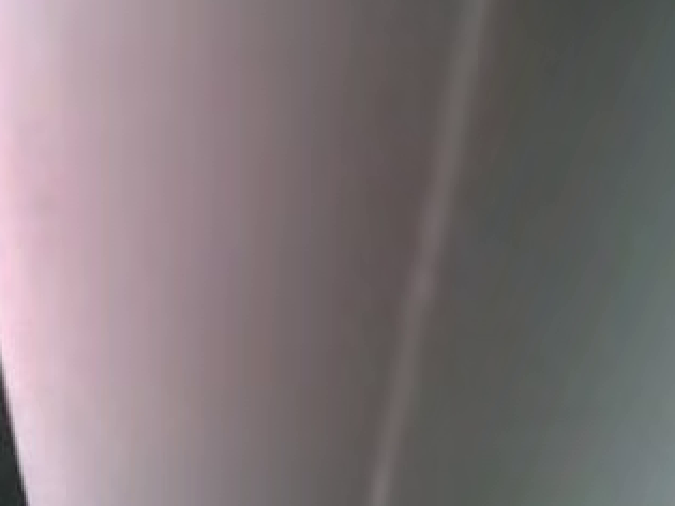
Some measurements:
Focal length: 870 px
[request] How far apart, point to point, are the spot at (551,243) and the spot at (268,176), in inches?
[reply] 0.6 inches
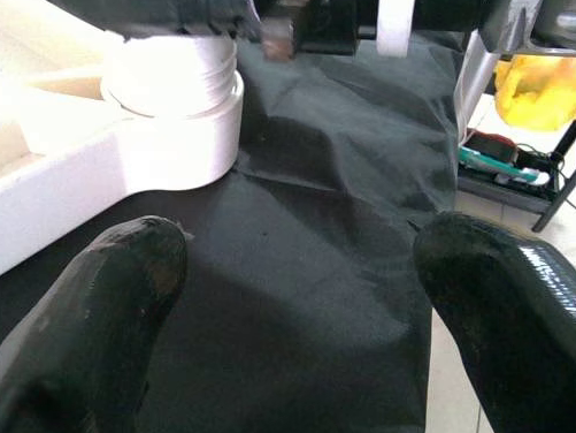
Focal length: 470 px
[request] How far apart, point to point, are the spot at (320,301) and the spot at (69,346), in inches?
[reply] 5.8 inches
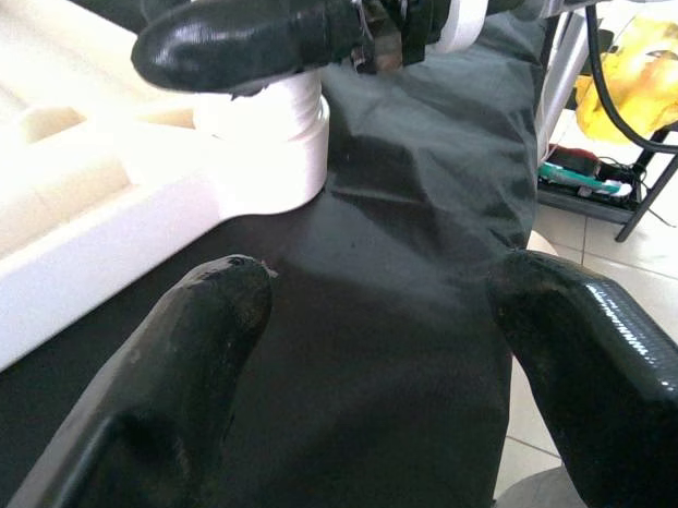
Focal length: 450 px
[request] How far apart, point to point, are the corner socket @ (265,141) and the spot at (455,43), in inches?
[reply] 3.2 inches
